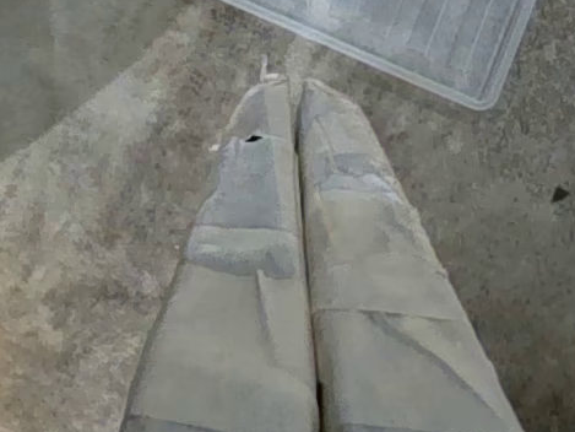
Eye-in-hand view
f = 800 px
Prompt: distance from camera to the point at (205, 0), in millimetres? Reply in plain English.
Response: Along the camera's viewing axis, the point at (205, 0) is 602 mm out.

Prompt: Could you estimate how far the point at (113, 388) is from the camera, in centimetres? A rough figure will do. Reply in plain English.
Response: The camera is separated from the point at (113, 388) by 59 cm.

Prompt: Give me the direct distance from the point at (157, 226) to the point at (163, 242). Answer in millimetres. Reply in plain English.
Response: From the point at (157, 226) to the point at (163, 242) it is 13 mm.

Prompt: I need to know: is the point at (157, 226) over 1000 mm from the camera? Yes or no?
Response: no

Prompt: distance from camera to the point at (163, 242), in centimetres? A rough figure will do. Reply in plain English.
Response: The point at (163, 242) is at a depth of 59 cm.

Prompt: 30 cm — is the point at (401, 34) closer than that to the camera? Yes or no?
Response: no

